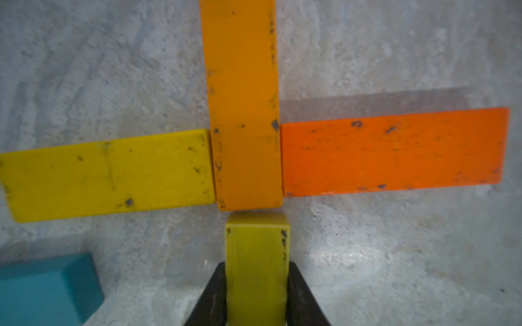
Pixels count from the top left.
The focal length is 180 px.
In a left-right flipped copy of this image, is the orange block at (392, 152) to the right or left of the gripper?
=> left
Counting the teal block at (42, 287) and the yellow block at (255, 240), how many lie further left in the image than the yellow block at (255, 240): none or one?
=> one
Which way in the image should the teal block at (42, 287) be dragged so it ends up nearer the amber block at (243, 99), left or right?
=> right
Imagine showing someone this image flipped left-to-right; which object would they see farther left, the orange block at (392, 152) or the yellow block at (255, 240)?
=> the orange block
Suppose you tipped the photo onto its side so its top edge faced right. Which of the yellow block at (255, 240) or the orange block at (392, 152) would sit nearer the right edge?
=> the orange block
